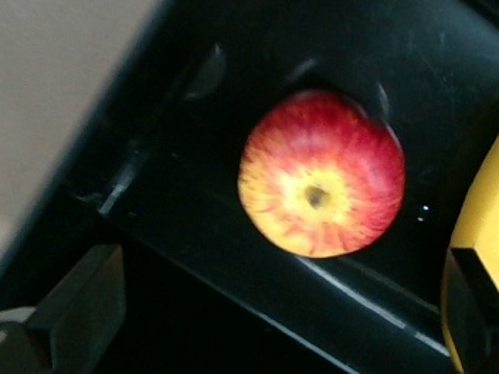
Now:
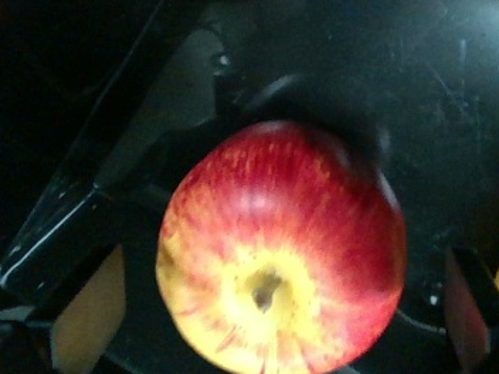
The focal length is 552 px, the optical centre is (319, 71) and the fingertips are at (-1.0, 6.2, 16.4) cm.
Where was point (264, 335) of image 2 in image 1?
[315, 224]
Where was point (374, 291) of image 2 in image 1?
[386, 194]
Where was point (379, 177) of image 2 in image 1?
[386, 126]
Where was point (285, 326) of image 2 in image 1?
[328, 219]
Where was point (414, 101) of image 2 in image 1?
[408, 76]
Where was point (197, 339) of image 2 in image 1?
[269, 228]
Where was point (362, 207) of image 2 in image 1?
[378, 142]
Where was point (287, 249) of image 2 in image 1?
[331, 168]
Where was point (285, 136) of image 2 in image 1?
[327, 98]
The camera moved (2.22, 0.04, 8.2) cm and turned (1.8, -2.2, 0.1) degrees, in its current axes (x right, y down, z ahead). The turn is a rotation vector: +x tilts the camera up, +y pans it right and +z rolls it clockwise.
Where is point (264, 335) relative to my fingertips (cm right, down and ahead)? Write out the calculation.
Same point in image 1: (315, 224)
Lens distortion: small
Corrected for the turn = (315, 224) rotated by (-1.8, 2.2, -0.1) degrees = (337, 243)
Shift in y = 243 - 335 = -92 px
Pixels from centre = 243 - 71 = 172 px
Depth = (focal length * move down - pixels from centre * move ahead) / shift = (552 * 0.04 - 172 * 8.2) / (-92) = (22.08 - 1410.4) / (-92) = -1388.32 / (-92) = 15.1 cm
Right of the camera = (x - centre x) * depth / focal length = (264 - 319) * 15.1 / 552 = -1.5 cm
Down from the camera = (y - centre y) * depth / focal length = (335 - 71) * 15.1 / 552 = 7.2 cm
Offset = (right, down, depth) - fingertips = (-1.5, 7.2, 15.1) - (-1.0, 6.2, 16.4) = (-0.5, 1.0, -1.3) cm
If I closed now, would that point be between the fingertips? yes
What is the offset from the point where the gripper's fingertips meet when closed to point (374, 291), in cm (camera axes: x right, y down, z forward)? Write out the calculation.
Same point in image 1: (386, 194)
Lens distortion: small
Corrected for the turn = (386, 194) rotated by (-1.8, 2.2, -0.1) degrees = (408, 213)
Shift in y = 213 - 291 = -78 px
Pixels from centre = 213 - 71 = 142 px
Depth = (focal length * move down - pixels from centre * move ahead) / shift = (552 * 0.04 - 142 * 8.2) / (-78) = (22.08 - 1164.4) / (-78) = -1142.32 / (-78) = 14.6 cm
Right of the camera = (x - centre x) * depth / focal length = (374 - 319) * 14.6 / 552 = 1.5 cm
Down from the camera = (y - centre y) * depth / focal length = (291 - 71) * 14.6 / 552 = 5.8 cm
Offset = (right, down, depth) - fingertips = (1.5, 5.8, 14.6) - (-1.0, 6.2, 16.4) = (2.5, -0.4, -1.8) cm
If I closed now, would that point be between the fingertips? maybe
